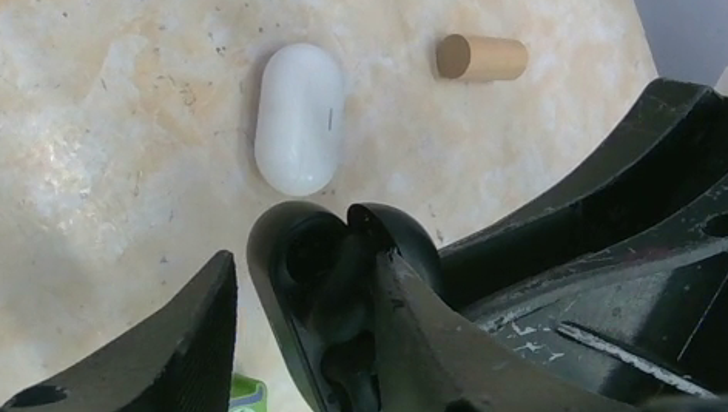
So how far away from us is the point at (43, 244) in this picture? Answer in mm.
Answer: 231
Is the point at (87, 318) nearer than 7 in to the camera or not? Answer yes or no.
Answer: no
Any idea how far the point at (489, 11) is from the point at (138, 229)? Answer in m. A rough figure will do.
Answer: 0.26
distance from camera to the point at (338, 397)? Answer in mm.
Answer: 174
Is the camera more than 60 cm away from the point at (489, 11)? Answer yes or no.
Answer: no
